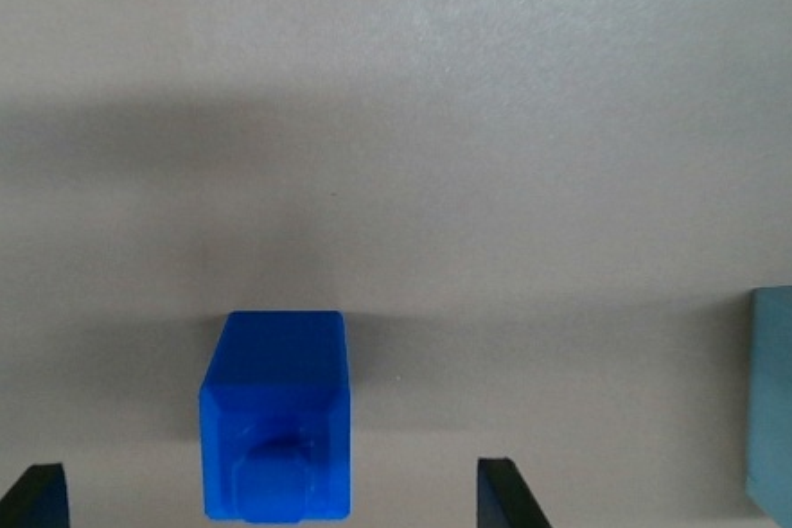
> Suppose a toy car drives from the small bright-blue plastic block near x=275, y=387 straight to the photo's left side. Does it have to cross the middle of the photo?
no
> Does the right side of the frame lie nearer to the small bright-blue plastic block near x=275, y=387 than the left side does?
no
